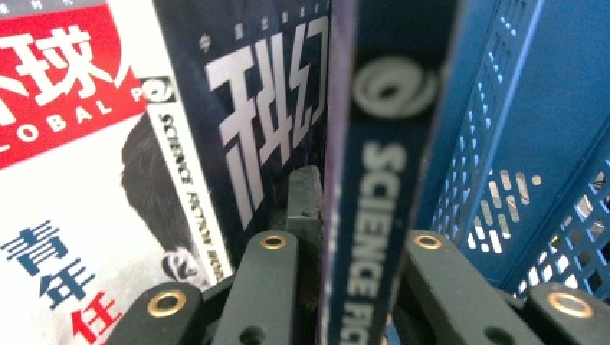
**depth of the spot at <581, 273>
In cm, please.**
approximately 18.8 cm

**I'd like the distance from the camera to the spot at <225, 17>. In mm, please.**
approximately 61 mm

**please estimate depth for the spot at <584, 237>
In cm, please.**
approximately 19.2 cm

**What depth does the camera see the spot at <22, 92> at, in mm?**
approximately 120 mm

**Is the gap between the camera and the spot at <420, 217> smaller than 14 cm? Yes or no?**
no

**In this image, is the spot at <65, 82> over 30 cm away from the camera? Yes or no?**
no

